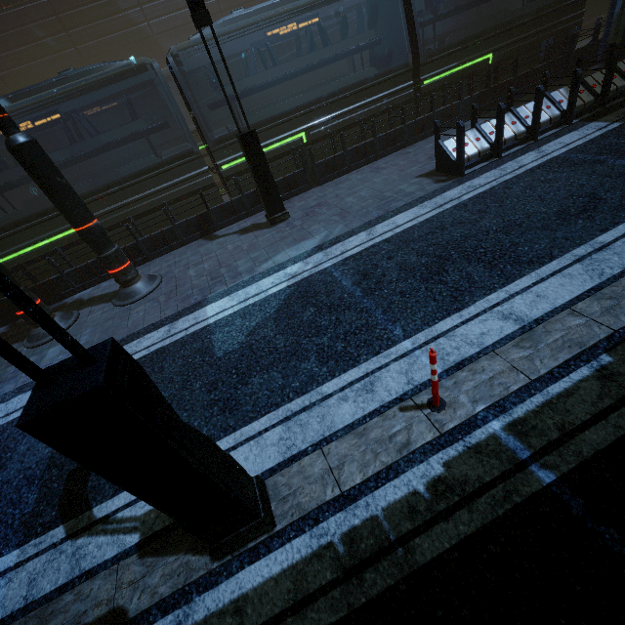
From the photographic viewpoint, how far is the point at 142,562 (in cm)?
333

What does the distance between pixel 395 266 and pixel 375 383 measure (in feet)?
9.01

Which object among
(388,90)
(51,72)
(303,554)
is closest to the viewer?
(303,554)

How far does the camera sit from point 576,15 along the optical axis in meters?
12.7

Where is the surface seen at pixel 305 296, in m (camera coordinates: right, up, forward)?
(-0.14, 0.32, 6.18)

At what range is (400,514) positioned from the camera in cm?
300

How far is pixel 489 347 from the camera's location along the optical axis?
4.14 metres

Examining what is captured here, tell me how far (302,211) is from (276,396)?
671 centimetres

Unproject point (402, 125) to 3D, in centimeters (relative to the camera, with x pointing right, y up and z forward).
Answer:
(317, 656, 1096)

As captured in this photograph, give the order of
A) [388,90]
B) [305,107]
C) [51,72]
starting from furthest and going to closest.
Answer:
[51,72] → [305,107] → [388,90]

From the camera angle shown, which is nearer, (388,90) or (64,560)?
(64,560)

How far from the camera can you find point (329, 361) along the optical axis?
4.71 metres

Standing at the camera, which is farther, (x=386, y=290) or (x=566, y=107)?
(x=566, y=107)

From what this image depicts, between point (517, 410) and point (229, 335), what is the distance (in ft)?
15.2

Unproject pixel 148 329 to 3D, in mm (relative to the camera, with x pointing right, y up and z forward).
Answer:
(-3648, -381, 6969)

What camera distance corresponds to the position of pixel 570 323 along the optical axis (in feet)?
13.1

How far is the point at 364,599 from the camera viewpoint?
8.62 ft

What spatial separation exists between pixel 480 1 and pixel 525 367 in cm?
1569

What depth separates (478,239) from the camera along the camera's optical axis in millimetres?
5938

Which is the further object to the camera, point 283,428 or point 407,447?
point 283,428

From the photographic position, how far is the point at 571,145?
7707 millimetres

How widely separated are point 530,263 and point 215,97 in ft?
56.3

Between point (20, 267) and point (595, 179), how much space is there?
15.2 meters
